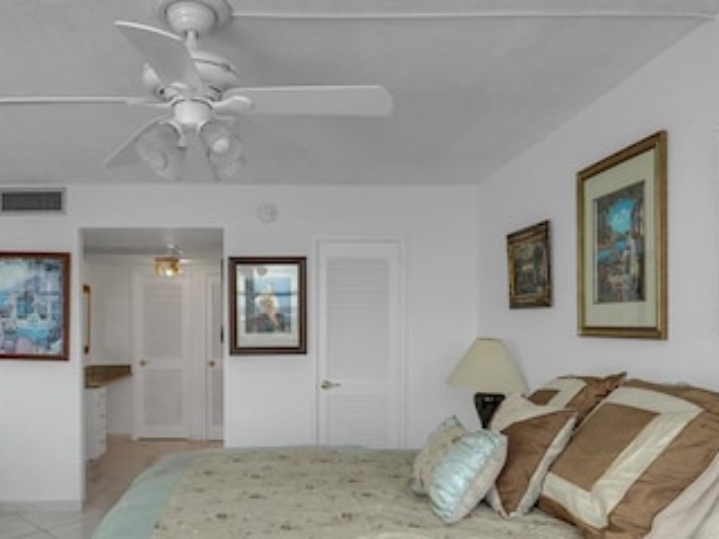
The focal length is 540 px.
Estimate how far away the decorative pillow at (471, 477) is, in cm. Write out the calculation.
Edge pixels: (500, 433), (435, 515)
Actual size ≈ 36.0 cm
Apparent size = sqrt((500 - 435)^2 + (515 - 433)^2) = 105 px
Distance = focal length * actual size / apparent size = 540 * 36.0 / 105 = 185.1 cm
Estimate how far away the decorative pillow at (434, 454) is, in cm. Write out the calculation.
Edge pixels: (459, 418), (411, 488)
Actual size ≈ 33.5 cm
Apparent size = sqrt((459 - 411)^2 + (488 - 418)^2) = 85 px
Distance = focal length * actual size / apparent size = 540 * 33.5 / 85 = 212.8 cm
